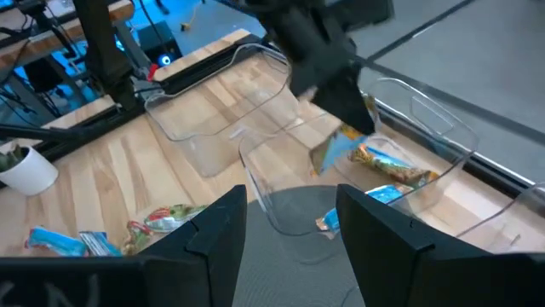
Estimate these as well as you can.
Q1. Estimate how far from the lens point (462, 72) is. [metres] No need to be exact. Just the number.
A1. 1.80

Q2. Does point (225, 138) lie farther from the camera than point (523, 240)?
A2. Yes.

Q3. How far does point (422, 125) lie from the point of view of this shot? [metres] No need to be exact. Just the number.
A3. 0.43

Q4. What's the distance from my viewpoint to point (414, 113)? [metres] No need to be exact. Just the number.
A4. 0.42

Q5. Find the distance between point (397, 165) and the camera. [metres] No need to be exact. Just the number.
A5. 0.39

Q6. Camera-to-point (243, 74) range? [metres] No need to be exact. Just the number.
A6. 0.70

